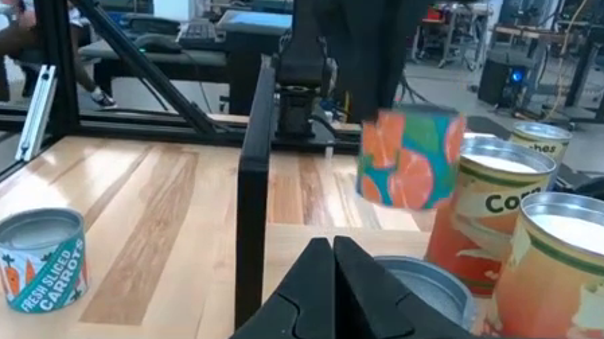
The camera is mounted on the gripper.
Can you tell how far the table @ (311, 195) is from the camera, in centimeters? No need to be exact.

Approximately 57 cm

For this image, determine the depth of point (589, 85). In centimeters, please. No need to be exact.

Approximately 424 cm

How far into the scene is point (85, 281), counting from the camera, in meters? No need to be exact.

Approximately 0.35 m

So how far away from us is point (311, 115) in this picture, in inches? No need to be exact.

Approximately 28 in

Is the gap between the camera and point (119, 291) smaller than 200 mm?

No

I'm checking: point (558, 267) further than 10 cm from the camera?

Yes

